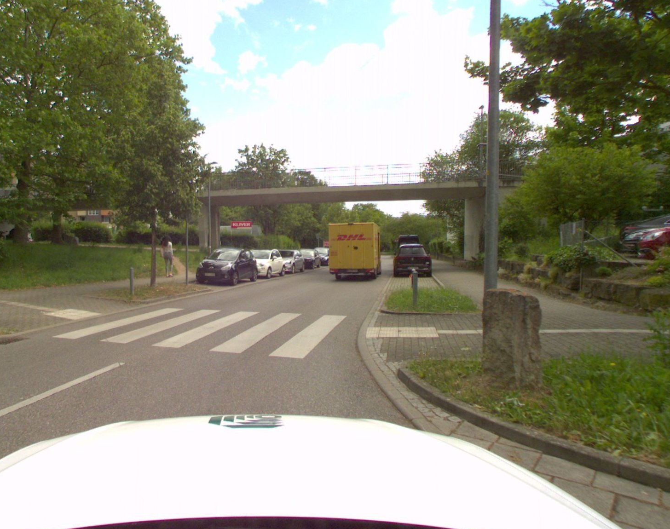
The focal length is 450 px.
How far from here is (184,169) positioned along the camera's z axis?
554 inches

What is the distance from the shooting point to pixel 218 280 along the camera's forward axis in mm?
17206

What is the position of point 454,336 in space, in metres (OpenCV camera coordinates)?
(1.63, 1.03, 7.04)

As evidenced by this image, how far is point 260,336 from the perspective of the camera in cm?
728

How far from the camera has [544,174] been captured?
64.8 ft

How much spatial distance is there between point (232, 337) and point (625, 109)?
885 cm

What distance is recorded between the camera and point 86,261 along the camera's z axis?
1771 cm

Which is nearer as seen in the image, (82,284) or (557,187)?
(82,284)

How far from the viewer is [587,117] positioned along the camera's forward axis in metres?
11.9

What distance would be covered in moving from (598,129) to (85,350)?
28.5 metres

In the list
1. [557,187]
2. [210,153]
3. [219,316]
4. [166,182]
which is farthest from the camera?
[557,187]

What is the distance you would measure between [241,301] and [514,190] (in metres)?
18.3

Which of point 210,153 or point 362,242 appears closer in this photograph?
point 210,153

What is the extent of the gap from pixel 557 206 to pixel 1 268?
20.9 m

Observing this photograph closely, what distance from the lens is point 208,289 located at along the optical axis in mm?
15191

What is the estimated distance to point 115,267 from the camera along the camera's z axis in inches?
685

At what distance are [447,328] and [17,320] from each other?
25.9ft

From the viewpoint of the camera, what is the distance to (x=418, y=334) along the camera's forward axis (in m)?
7.57

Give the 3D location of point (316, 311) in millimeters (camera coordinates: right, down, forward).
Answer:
(-499, 1059, 10411)

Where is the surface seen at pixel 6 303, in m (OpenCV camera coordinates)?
(-7.53, 0.91, 8.96)

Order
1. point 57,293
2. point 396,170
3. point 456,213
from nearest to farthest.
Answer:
1. point 57,293
2. point 396,170
3. point 456,213

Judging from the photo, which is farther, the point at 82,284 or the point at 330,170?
the point at 330,170

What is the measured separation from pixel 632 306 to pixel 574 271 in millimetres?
3243
